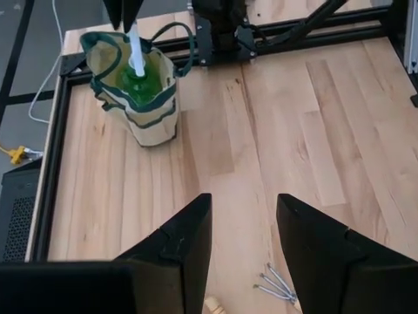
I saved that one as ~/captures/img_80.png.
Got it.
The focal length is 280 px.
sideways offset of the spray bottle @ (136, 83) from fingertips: 0.153 m to the left
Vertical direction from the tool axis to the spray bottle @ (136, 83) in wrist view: up
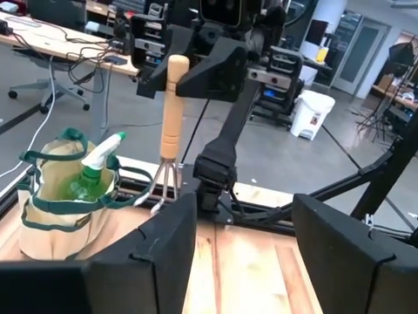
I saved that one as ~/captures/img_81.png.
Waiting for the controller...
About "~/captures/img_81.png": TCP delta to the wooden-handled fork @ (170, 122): 0.055 m to the left / 0.001 m up / 0.147 m forward
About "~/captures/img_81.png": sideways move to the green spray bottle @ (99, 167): 0.218 m to the left
